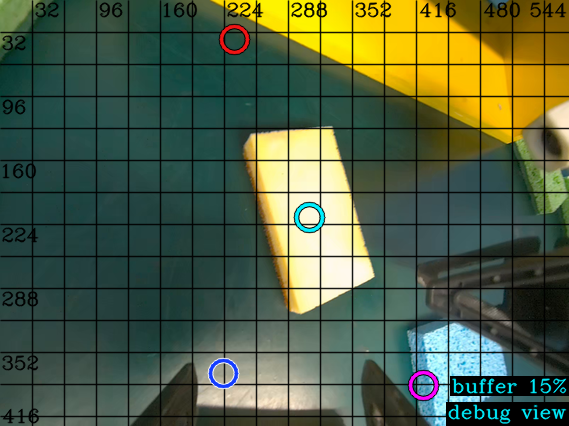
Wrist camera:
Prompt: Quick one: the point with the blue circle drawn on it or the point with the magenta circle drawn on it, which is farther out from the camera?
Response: The point with the magenta circle drawn on it

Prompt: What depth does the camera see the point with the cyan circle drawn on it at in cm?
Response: 16 cm

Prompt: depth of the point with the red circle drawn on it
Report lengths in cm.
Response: 19 cm

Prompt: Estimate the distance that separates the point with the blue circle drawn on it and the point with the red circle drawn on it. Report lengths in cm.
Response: 22 cm

